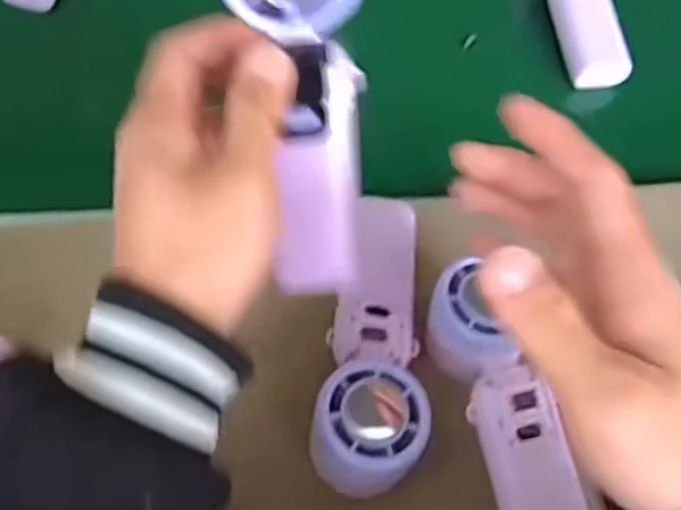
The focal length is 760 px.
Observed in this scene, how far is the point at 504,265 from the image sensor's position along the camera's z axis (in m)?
0.251

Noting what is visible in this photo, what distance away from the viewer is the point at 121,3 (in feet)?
1.861

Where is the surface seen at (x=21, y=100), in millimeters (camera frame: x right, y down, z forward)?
(-213, -103, 489)

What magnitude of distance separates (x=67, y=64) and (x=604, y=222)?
39.7 centimetres

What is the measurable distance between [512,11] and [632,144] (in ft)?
0.644

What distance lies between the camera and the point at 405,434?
377 millimetres

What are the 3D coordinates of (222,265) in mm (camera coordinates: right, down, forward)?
(-43, 3, 275)

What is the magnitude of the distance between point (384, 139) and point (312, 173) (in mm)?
533

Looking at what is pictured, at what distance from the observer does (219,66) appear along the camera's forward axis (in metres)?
0.300

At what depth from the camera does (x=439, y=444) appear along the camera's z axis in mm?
429

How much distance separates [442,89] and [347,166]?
52.6 cm

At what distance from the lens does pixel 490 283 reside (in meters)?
0.252

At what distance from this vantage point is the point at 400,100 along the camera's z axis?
828 millimetres

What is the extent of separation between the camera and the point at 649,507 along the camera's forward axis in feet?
0.803

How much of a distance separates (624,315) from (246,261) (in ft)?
0.431

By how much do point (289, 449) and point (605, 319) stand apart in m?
0.218

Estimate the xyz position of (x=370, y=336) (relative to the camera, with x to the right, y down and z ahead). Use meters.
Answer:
(0.015, 0.043, 0.418)

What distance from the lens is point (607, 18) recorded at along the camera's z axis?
56.0 cm
